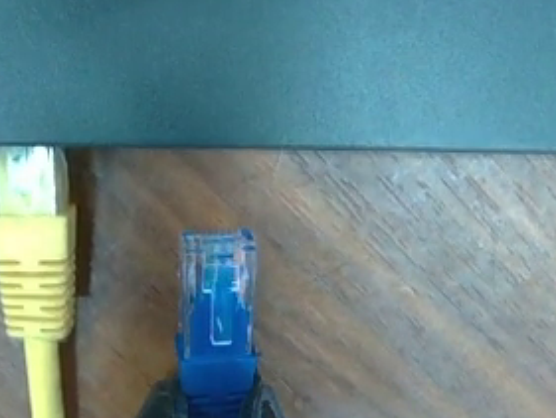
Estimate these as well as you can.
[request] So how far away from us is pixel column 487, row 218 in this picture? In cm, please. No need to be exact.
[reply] ~15 cm
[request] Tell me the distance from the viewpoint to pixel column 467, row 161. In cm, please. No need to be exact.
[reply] ~14 cm
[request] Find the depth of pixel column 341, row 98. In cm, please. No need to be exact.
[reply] ~11 cm
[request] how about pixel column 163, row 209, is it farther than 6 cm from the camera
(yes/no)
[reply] yes
